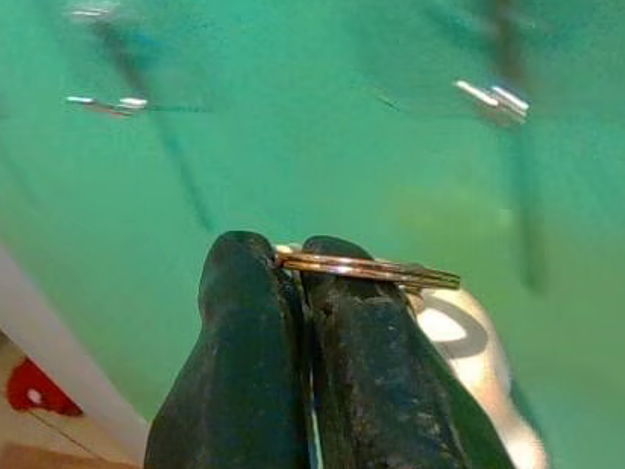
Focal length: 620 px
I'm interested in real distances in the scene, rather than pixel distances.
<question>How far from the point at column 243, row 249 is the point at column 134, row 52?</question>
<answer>Just about 10.1 centimetres.</answer>
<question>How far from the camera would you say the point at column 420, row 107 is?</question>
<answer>Somewhere near 13.3 centimetres.</answer>
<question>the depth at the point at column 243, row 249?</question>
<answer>Approximately 8.7 centimetres.</answer>
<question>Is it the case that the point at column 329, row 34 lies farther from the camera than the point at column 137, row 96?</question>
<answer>No.</answer>
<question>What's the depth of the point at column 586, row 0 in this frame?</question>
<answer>Roughly 10.3 centimetres from the viewpoint.</answer>
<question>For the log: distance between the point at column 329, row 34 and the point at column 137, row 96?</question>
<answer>The distance is about 7.2 centimetres.</answer>
